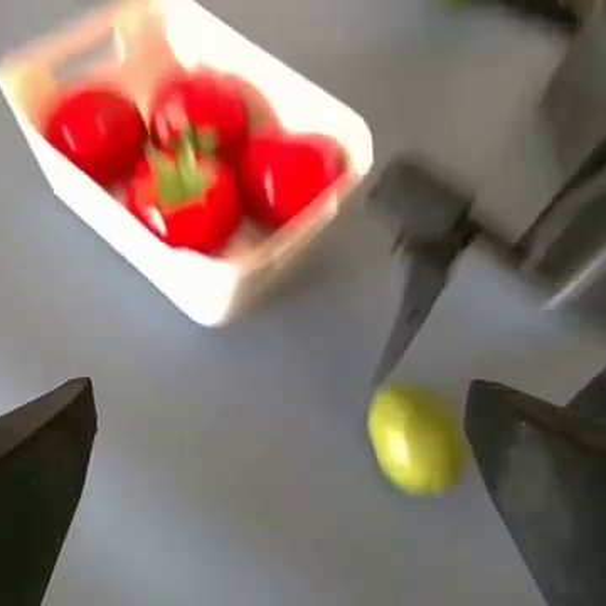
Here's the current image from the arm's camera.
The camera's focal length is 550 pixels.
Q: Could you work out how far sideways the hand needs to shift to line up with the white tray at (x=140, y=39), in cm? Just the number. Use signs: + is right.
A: -7.6
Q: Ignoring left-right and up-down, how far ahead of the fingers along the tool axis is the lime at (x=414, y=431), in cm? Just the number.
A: 14.4
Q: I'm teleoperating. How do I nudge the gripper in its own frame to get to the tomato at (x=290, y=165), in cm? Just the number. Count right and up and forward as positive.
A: [+2.2, +2.5, +23.3]
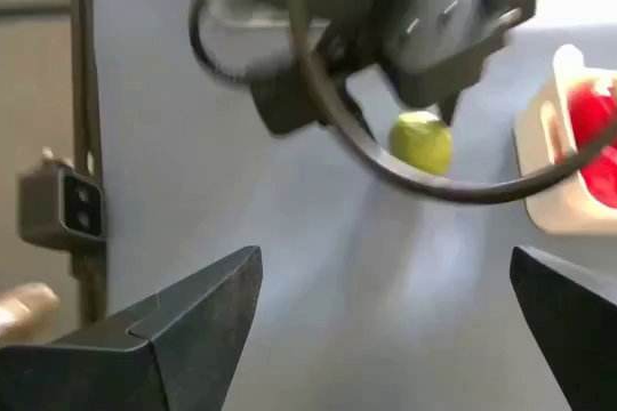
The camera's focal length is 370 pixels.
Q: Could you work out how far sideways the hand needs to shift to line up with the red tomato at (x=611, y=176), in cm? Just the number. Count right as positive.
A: +17.2
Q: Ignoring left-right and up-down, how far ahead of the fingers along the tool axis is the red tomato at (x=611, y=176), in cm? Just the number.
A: 16.4
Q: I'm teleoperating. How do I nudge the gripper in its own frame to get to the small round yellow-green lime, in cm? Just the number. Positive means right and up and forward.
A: [+3.5, +0.7, +19.8]
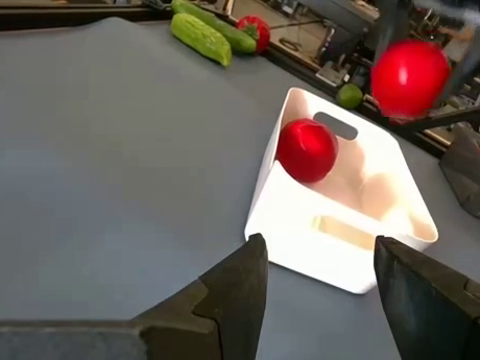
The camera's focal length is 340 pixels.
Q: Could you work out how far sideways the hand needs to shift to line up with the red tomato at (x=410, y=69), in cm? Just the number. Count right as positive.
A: +9.0
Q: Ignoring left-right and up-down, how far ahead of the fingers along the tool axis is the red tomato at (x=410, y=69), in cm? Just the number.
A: 20.8
